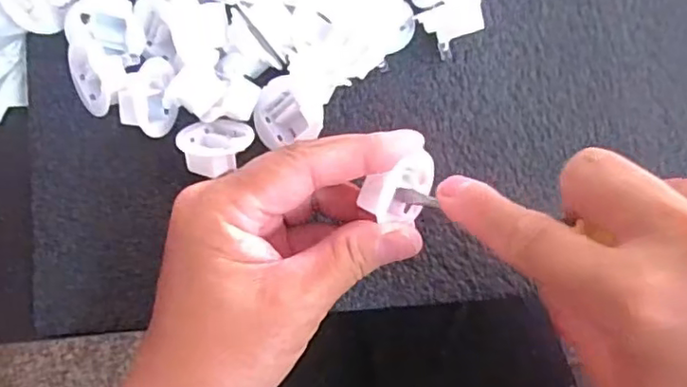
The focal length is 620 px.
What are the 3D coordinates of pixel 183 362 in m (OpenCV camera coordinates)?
(-0.056, 0.059, 0.208)

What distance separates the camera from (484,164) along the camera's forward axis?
0.294 m

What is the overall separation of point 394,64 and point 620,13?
0.115 meters

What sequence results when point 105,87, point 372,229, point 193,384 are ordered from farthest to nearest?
point 105,87, point 372,229, point 193,384

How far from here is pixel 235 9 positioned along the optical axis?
28.1cm

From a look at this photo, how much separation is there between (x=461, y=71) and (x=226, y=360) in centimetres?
17.9

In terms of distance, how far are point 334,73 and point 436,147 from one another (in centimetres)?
5.9

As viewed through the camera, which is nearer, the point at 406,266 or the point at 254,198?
the point at 254,198

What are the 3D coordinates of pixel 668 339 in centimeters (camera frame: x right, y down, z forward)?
(8.6, 3.9, 16.6)

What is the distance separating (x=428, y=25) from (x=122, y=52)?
141 millimetres

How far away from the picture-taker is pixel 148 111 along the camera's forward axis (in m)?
0.264

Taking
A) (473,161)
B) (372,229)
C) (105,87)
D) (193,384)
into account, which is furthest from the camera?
(473,161)

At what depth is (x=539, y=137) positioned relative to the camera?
299mm

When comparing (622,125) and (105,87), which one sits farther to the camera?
(622,125)

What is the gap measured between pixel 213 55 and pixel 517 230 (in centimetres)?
15.7

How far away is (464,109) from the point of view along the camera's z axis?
302mm

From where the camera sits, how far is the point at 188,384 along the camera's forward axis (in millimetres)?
206

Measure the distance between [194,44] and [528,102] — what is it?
15.8 cm

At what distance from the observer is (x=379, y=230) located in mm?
231

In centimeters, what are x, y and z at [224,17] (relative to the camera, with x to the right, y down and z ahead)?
(-5.4, -7.7, 28.1)

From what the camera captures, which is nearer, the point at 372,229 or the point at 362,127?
the point at 372,229

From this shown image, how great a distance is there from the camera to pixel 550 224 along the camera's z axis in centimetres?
20.1

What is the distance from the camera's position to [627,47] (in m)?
0.317
